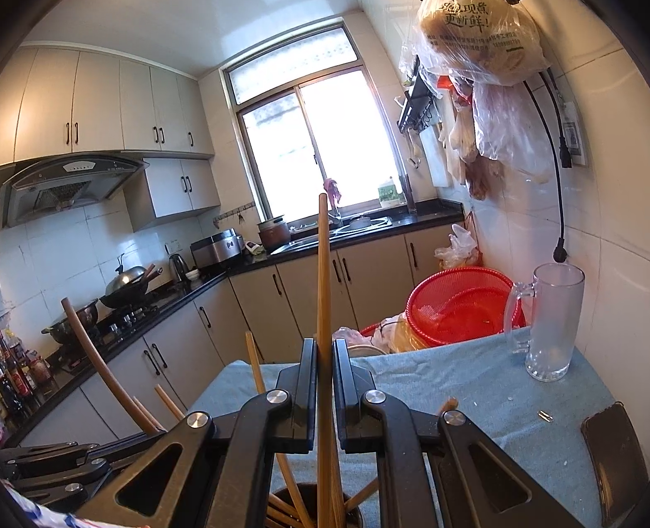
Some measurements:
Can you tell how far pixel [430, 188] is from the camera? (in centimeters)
The depth is 159.4 centimeters.

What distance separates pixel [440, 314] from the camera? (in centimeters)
76.3 centimeters.

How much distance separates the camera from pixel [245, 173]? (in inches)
74.8 inches, roughly.

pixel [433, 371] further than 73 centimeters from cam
No

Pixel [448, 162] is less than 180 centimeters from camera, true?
Yes

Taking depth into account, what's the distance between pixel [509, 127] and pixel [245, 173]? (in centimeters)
Best guess: 188.5 centimeters.

